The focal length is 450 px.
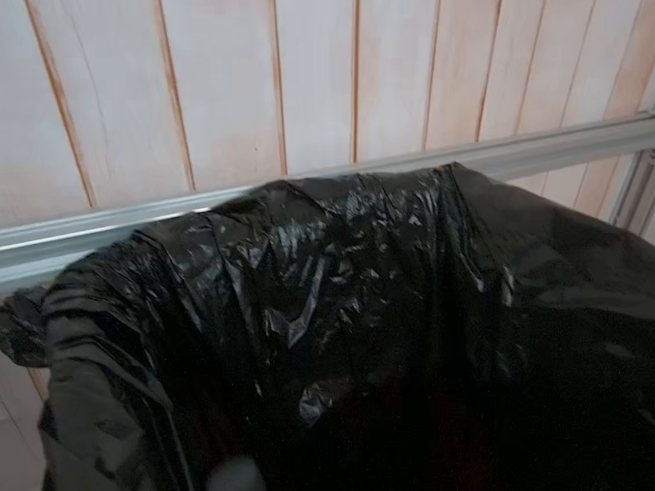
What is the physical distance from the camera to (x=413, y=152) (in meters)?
0.43

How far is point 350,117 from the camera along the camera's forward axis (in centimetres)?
38.9

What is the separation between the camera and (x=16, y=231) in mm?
304

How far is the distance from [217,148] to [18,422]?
26.2cm

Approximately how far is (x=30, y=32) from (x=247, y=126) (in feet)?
0.44

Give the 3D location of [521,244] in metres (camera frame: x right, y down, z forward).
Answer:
(0.133, 0.000, 0.295)

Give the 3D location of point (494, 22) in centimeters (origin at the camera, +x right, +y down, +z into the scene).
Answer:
(15.2, -18.6, 40.3)

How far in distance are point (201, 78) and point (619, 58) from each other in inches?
17.47

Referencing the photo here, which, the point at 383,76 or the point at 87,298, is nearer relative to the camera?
the point at 87,298

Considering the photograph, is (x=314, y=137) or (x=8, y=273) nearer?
(x=8, y=273)

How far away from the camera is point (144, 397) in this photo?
0.20m

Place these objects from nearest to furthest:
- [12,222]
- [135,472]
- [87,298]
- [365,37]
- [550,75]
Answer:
[135,472] < [87,298] < [12,222] < [365,37] < [550,75]

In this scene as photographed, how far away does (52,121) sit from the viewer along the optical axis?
30.6cm

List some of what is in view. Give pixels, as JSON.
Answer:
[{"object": "blurred pale-capped bottle", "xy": [239, 488]}]

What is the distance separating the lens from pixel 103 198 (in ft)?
1.10

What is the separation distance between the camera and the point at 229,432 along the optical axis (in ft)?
1.02

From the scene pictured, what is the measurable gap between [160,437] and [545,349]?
0.788ft

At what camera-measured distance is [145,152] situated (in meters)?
0.34
